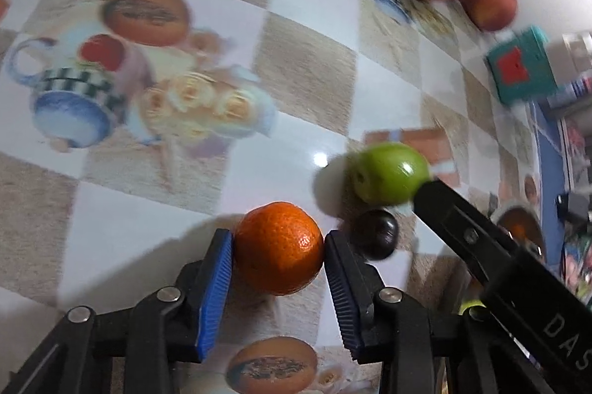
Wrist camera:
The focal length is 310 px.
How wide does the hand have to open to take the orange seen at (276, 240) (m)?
0.035 metres
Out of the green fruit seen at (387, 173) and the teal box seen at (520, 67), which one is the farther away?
the teal box
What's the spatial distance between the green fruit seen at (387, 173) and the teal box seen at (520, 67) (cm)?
27.4 centimetres
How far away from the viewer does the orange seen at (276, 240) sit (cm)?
10.8 centimetres
